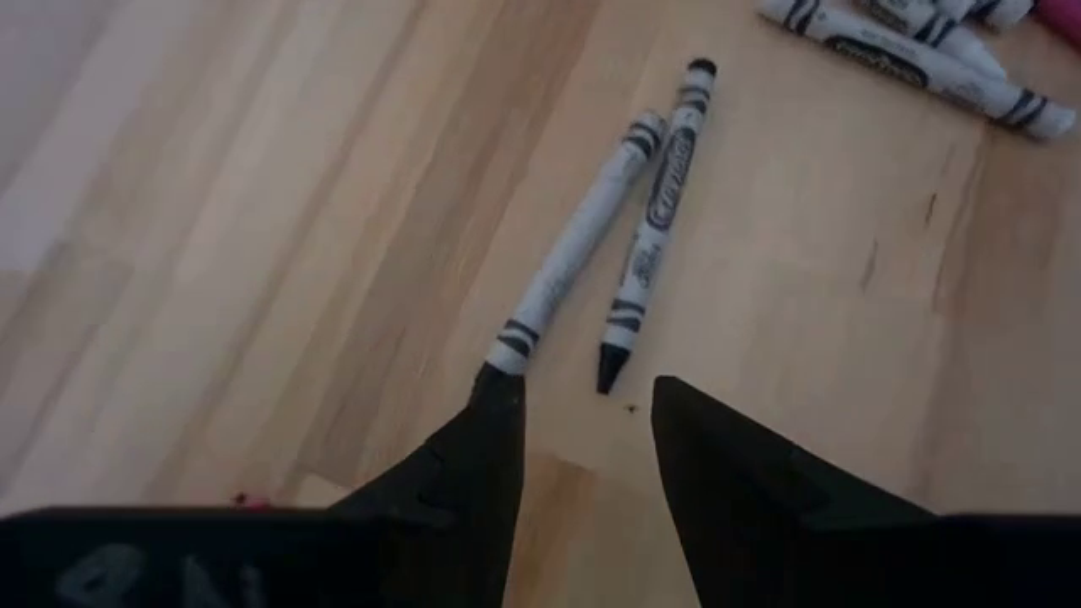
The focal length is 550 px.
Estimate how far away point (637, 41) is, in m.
0.154
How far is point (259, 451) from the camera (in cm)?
13.5
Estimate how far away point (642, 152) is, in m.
0.140
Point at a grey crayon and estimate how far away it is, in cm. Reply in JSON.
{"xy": [512, 348], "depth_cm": 13.0}
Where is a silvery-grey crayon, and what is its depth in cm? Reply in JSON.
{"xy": [696, 92], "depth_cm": 14.2}
